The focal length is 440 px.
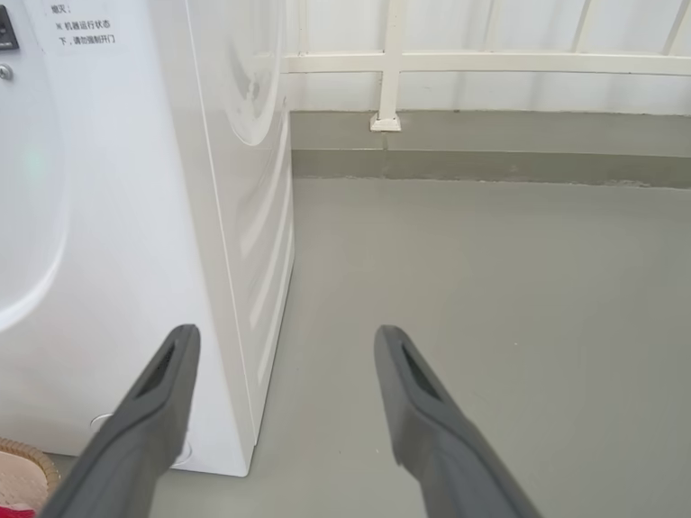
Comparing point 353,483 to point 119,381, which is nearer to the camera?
point 119,381

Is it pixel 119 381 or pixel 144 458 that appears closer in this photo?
pixel 144 458

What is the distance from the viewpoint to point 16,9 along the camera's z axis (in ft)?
0.710

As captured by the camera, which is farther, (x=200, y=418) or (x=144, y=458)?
(x=200, y=418)

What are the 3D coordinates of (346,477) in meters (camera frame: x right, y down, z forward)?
(0.001, 0.259, 0.509)

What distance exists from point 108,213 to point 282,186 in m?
0.406

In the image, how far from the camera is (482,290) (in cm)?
80.3

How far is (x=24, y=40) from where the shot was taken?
0.737ft

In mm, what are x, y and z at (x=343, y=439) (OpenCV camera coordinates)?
(-2, 229, 551)

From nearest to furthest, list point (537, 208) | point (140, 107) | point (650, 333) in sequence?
point (140, 107), point (650, 333), point (537, 208)

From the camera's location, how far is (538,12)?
1.090 meters

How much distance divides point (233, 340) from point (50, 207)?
0.593 feet

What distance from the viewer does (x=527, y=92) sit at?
1.272 m

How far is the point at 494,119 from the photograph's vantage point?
1.246 metres

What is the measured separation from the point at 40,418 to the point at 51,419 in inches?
0.49

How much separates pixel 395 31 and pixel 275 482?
1008mm

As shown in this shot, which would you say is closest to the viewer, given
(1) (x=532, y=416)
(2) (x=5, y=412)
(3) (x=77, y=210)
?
(3) (x=77, y=210)

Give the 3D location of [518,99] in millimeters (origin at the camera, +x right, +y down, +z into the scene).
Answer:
(443, -413, 1281)

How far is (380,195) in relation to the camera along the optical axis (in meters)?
1.073

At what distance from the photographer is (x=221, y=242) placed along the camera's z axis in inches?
12.95

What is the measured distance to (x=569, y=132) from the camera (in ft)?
3.886

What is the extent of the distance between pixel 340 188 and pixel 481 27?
0.482 meters

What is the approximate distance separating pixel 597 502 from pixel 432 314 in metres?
0.330
